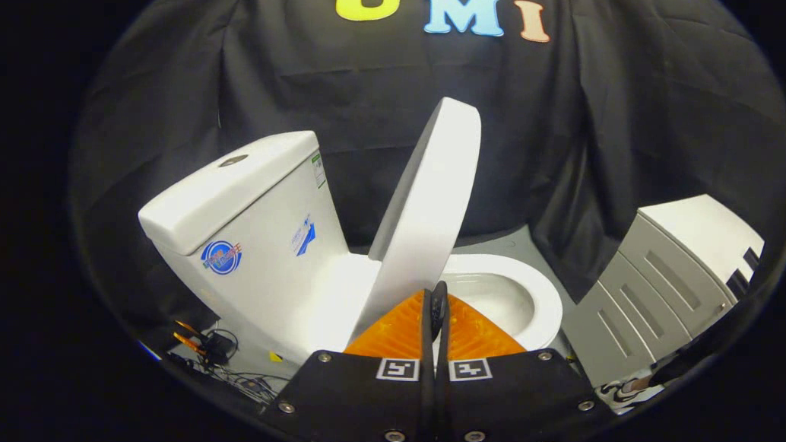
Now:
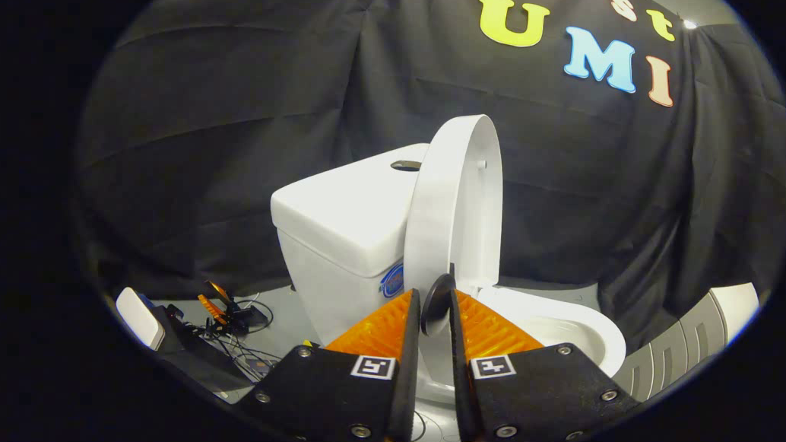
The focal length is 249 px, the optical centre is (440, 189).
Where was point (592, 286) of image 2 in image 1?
[522, 228]
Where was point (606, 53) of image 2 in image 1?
[468, 5]
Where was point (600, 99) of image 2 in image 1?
[468, 48]
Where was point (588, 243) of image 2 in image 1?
[498, 188]
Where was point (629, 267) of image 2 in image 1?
[552, 201]
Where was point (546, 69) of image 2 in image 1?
[408, 34]
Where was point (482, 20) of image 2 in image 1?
[338, 4]
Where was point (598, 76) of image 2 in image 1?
[461, 28]
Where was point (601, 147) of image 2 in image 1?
[478, 93]
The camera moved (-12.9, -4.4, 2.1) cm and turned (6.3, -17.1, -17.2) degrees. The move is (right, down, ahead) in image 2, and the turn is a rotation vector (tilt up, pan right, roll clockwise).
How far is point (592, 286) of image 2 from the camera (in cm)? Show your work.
Same point in image 1: (522, 228)
Lens distortion: too large to triangulate
Depth ≈ 98.3 cm
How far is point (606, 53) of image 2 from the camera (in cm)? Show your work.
Same point in image 1: (468, 5)
Lens distortion: too large to triangulate
Depth ≈ 79.0 cm
